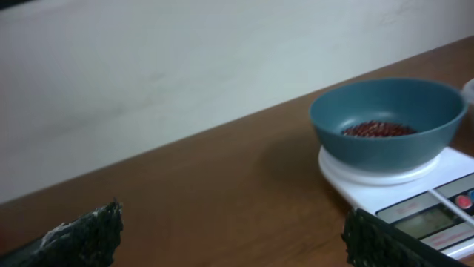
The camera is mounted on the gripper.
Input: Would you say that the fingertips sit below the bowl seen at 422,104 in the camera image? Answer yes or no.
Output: yes
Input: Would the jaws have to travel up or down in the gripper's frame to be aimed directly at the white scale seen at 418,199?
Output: down
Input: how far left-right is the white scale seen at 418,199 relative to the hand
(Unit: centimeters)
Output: right: 19.9 centimeters
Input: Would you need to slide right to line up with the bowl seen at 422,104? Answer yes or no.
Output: yes
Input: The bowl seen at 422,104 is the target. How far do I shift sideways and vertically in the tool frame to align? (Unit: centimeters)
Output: right: 25.2 centimeters; down: 3.4 centimeters
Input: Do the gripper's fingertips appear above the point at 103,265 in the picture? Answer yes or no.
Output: yes
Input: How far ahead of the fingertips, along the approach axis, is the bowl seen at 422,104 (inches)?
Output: about 9.4 inches
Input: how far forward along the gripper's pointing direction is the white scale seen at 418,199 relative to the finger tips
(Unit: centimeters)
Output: about 13.3 centimeters
